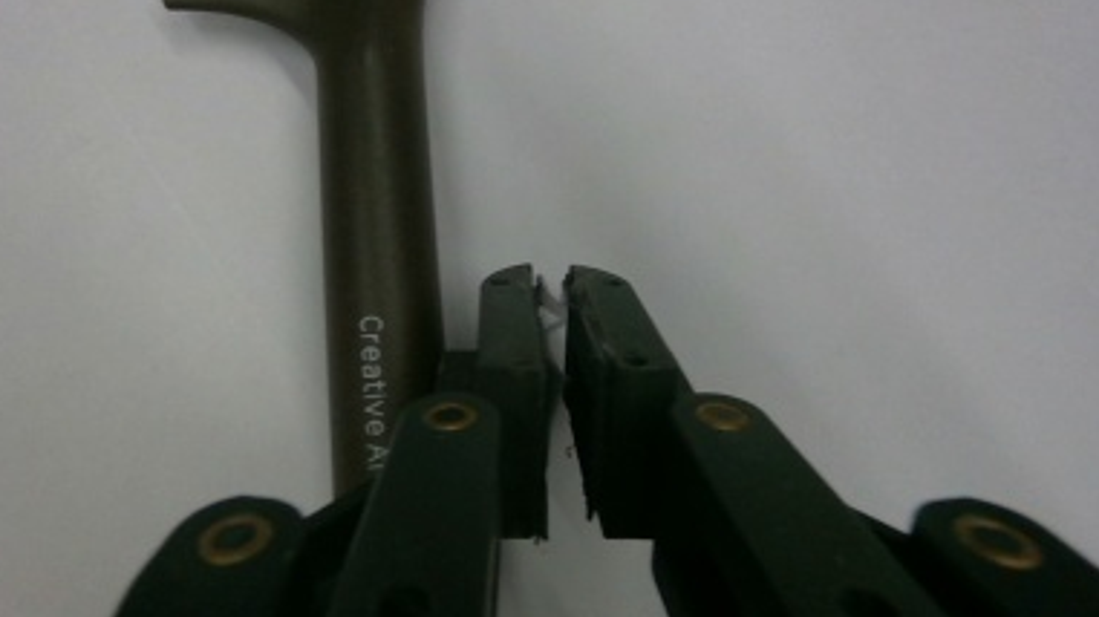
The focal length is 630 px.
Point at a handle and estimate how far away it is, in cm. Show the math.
Pixel: (379, 209)
Endpoints: (326, 260), (433, 255)
Size in pixels = sqrt((433 - 326)^2 + (260 - 255)^2) = 107 px
Physical size ≈ 1.7 cm
Depth = focal length * physical size / size in pixels = 630 * 1.7 / 107 = 10.0 cm
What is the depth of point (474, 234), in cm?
11.8
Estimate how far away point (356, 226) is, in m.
0.098
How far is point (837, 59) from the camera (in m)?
0.135
